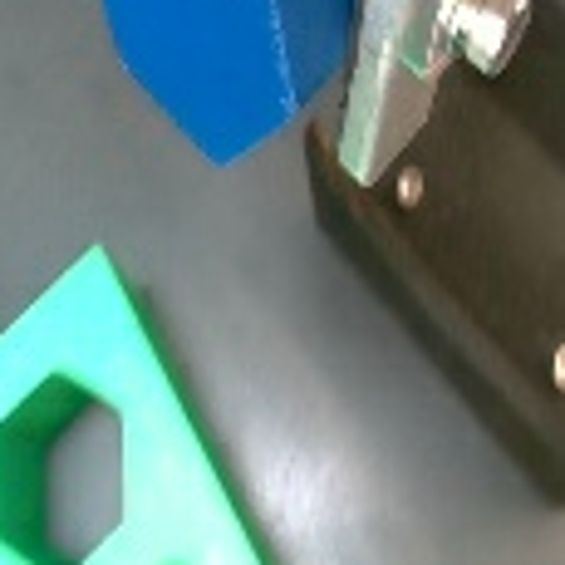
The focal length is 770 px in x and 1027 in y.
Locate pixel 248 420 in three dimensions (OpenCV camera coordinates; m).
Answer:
(-0.014, 0.040, 0.310)

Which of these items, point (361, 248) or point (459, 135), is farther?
point (459, 135)

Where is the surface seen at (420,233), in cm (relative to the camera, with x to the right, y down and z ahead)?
(5.4, -1.5, 30.9)

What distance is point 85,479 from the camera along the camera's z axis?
30.8cm

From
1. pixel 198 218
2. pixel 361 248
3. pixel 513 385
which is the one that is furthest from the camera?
pixel 198 218

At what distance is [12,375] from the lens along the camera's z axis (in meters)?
0.270

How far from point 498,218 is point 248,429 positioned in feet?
0.380

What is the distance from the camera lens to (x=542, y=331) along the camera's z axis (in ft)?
0.976

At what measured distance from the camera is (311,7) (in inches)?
4.66

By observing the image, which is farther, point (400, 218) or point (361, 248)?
point (400, 218)

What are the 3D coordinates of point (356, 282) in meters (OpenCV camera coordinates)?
(0.029, -0.001, 0.316)

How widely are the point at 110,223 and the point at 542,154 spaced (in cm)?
17.9

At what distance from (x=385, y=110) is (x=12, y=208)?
0.255 metres

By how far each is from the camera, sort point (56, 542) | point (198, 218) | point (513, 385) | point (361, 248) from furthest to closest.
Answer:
point (198, 218)
point (56, 542)
point (361, 248)
point (513, 385)

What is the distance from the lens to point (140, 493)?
258mm

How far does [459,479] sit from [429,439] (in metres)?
0.015

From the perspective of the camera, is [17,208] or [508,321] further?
[17,208]

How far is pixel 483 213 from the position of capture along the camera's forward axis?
308 millimetres

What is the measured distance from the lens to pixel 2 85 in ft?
1.145

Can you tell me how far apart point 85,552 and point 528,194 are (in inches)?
7.93

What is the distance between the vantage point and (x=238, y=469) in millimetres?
307

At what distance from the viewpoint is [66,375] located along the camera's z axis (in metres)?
0.274
